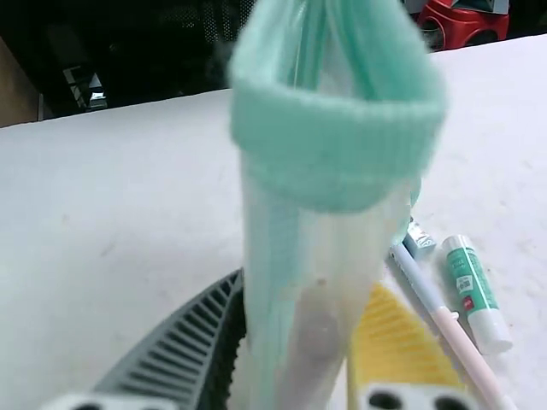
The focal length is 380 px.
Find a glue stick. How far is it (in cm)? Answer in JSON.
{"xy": [491, 332], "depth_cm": 23.0}
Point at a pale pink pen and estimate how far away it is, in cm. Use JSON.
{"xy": [477, 369], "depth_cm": 22.7}
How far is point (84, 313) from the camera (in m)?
0.260
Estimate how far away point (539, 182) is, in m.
0.343
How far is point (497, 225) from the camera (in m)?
0.308
